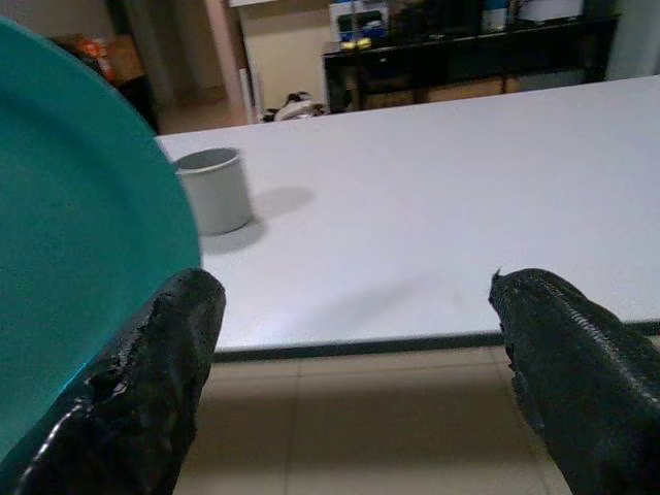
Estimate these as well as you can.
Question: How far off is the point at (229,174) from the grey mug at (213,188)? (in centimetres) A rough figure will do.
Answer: 2

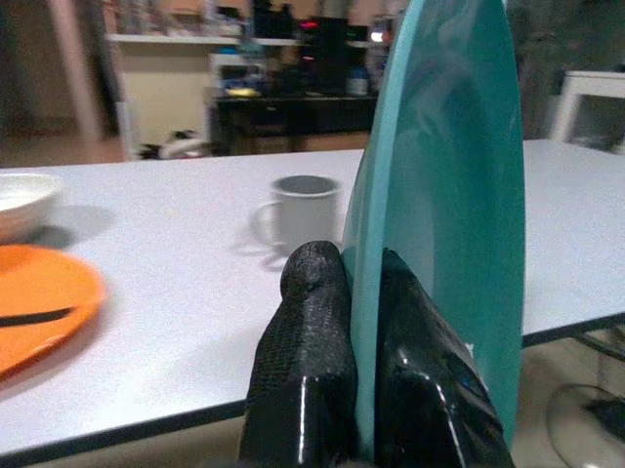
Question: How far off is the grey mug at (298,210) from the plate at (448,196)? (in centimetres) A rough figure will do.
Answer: 29

